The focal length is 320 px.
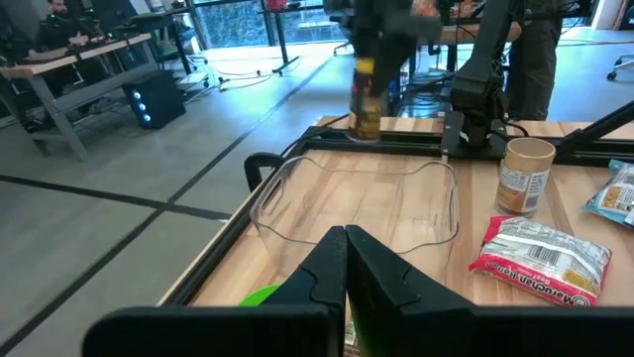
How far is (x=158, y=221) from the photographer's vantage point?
2.103 metres

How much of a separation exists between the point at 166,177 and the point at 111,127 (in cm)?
173.4

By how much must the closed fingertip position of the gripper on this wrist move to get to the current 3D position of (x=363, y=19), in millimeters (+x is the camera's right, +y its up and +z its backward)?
(44, 217, -280)

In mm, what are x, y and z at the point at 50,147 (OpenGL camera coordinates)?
(-2914, 372, -3433)

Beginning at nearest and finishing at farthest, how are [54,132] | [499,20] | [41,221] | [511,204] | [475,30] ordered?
[511,204], [499,20], [475,30], [41,221], [54,132]

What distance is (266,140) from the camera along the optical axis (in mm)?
2861

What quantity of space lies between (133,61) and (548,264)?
416.2 centimetres

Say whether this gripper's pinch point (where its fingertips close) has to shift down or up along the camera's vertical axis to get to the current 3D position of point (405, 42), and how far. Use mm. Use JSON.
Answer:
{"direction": "up", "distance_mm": 182}

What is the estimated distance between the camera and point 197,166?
265.6 cm

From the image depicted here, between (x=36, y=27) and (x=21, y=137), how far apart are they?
1409 mm

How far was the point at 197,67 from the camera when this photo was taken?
15.973 ft

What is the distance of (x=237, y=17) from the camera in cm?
494.0

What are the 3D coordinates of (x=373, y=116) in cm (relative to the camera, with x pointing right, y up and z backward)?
(7.5, 8.9, -44.0)

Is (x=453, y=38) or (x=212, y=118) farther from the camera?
(x=212, y=118)

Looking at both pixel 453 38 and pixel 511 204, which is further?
pixel 453 38

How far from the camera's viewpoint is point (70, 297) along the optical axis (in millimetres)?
1650

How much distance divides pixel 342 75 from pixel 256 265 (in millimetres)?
3851

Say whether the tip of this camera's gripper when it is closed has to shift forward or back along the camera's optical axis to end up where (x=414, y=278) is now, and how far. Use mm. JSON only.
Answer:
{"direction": "back", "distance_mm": 41}

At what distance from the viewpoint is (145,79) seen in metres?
3.320

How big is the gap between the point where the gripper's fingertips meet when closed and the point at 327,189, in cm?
51.1

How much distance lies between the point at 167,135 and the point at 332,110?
1.708 m

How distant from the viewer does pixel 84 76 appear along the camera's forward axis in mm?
3086

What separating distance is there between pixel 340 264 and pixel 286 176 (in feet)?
2.002

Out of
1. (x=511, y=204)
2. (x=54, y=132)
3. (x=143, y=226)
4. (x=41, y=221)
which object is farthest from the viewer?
(x=54, y=132)

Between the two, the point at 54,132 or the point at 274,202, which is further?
the point at 54,132

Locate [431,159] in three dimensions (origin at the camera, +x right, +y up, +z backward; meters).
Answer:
(0.231, 0.046, -0.659)

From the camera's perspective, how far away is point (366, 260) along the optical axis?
0.079 metres
